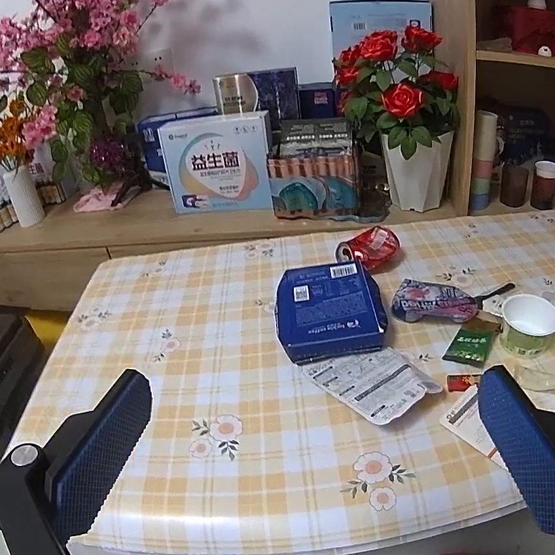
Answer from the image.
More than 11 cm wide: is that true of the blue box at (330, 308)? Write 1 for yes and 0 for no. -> 1
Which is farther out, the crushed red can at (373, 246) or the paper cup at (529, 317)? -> the crushed red can
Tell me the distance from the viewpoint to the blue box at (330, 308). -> approximately 53.9 cm
